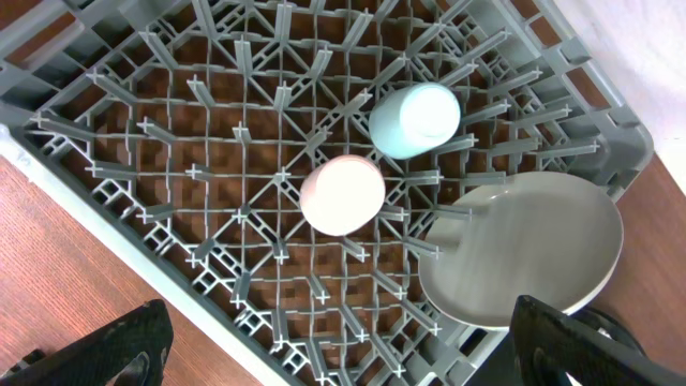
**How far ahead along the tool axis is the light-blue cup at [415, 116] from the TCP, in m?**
0.24 meters.

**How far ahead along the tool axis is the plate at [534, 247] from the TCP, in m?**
0.20 meters.

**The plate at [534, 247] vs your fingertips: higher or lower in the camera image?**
Higher.

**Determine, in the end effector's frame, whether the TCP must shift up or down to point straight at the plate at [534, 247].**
Down.

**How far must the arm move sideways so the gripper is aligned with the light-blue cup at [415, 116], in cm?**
Right: 6 centimeters.

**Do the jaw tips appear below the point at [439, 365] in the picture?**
No.

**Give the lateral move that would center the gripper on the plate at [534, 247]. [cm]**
Right: 18 centimeters.

